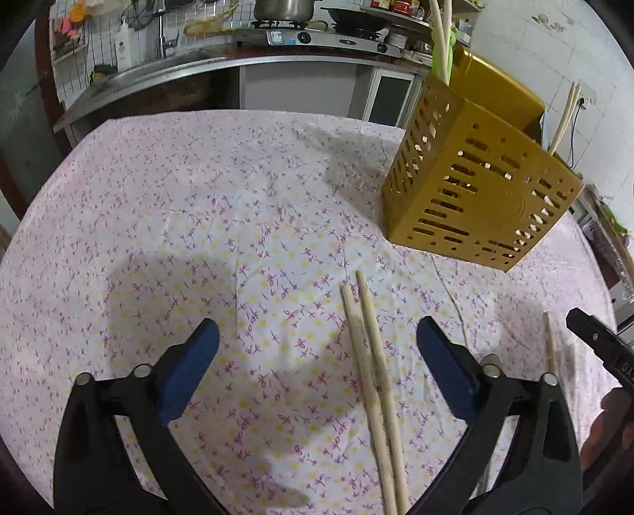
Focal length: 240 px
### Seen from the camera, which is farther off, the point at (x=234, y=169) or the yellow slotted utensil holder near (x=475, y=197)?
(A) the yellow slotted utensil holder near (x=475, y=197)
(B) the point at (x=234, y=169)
(B) the point at (x=234, y=169)

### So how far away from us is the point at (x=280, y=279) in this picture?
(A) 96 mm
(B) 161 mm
(B) 161 mm

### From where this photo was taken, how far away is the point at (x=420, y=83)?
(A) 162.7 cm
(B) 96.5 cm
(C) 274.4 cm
(B) 96.5 cm

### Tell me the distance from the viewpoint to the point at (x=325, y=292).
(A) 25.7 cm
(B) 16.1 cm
(B) 16.1 cm

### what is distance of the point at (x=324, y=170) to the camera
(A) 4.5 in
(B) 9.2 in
(B) 9.2 in

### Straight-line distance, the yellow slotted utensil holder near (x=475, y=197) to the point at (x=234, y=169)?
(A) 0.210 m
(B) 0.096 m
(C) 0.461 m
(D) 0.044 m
(A) 0.210 m

